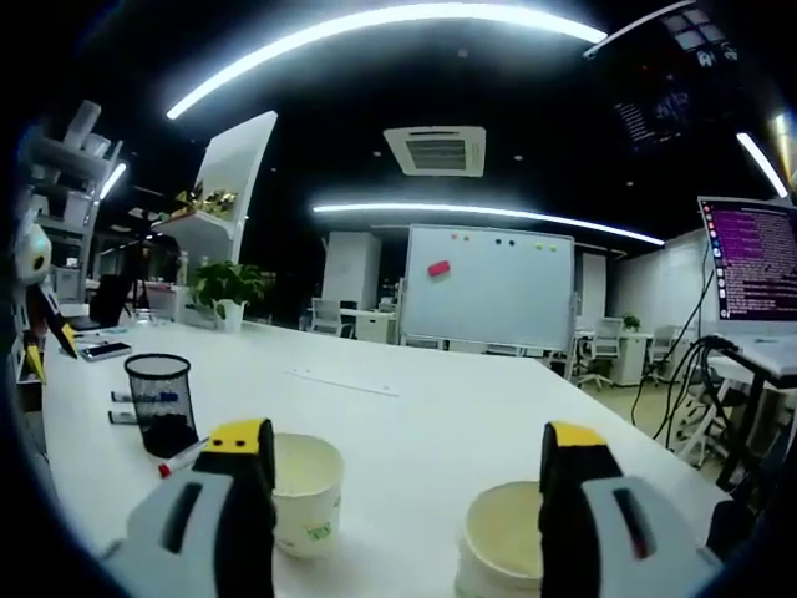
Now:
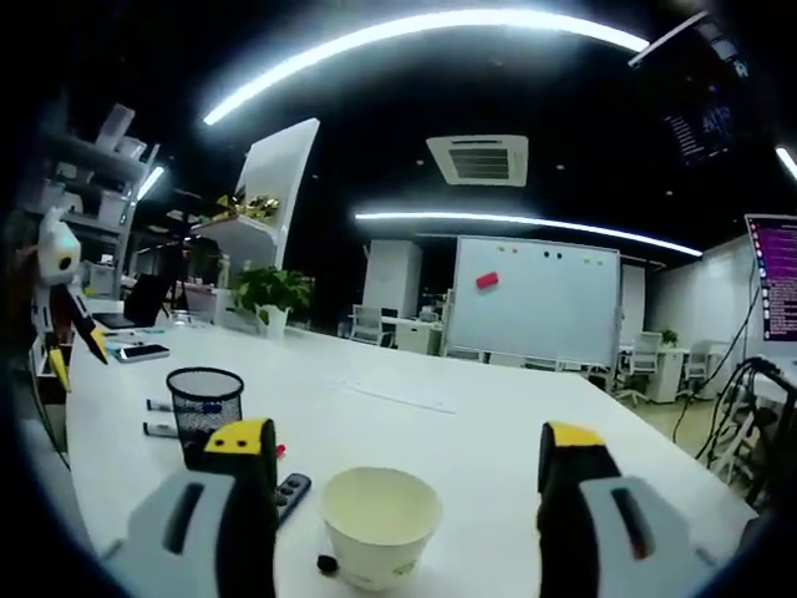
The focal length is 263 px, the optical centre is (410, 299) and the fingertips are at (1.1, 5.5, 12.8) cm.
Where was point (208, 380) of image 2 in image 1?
[161, 364]
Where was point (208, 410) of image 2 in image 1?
[165, 398]
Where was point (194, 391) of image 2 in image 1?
[147, 372]
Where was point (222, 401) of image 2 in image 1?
[171, 381]
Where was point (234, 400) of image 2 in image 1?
[181, 379]
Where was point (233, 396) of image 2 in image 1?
[180, 375]
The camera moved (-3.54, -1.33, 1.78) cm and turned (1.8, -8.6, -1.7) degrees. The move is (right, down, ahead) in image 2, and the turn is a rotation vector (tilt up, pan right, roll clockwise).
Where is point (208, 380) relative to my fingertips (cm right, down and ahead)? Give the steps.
Same point in image 1: (161, 364)
Lens distortion: too large to triangulate
Depth: about 22.1 cm
Right of the camera: about -22.8 cm
Down from the camera: about 9.2 cm
From the fingertips = (right, down, depth) - fingertips = (-22.8, 9.2, 22.1) - (1.1, 5.5, 12.8) = (-23.9, 3.7, 9.3) cm
Between the fingers? no
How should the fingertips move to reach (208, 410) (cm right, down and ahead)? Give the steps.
Same point in image 1: (165, 398)
Lens distortion: too large to triangulate
Depth: about 16.4 cm
Right of the camera: about -17.7 cm
Down from the camera: about 9.7 cm
From the fingertips = (right, down, depth) - fingertips = (-17.7, 9.7, 16.4) - (1.1, 5.5, 12.8) = (-18.8, 4.2, 3.6) cm
Between the fingers? no
